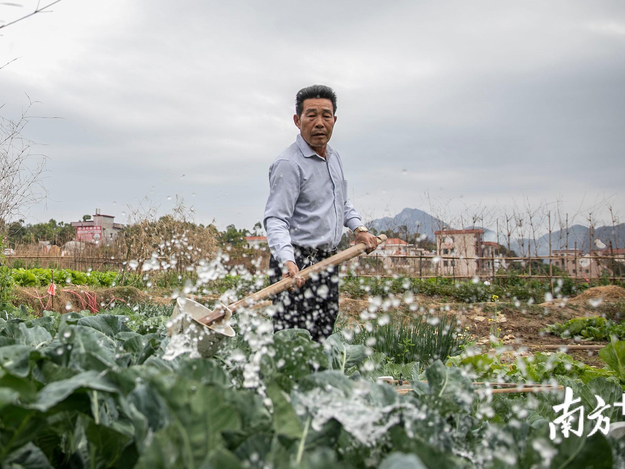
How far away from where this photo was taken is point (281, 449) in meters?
0.67

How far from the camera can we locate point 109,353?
103 centimetres

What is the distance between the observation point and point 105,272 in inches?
493

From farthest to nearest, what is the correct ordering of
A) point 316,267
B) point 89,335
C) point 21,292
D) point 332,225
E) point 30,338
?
point 21,292 → point 332,225 → point 316,267 → point 30,338 → point 89,335

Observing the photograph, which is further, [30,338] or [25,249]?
[25,249]

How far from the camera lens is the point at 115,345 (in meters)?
1.26

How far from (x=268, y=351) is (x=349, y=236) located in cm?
1187

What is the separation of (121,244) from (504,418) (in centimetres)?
1211

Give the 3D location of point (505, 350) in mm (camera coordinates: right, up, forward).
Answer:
(2032, -1223, 5034)

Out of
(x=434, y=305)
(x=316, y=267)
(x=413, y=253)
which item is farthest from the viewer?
(x=413, y=253)

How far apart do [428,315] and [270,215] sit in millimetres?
3520

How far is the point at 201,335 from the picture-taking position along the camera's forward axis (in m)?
1.32

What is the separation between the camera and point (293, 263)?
7.97ft

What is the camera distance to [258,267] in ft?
41.7

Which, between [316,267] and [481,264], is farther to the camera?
[481,264]

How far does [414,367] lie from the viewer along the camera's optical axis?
5.42ft

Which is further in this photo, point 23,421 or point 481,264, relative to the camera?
point 481,264

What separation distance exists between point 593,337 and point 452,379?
20.1 ft

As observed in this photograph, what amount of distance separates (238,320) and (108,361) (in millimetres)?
1130

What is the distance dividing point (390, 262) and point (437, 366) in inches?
500

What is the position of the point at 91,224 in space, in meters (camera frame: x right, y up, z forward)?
(-14.74, 0.66, 32.28)

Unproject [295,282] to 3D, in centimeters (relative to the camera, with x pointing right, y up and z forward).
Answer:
(-8, -21, 213)

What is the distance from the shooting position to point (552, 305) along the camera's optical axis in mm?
8620
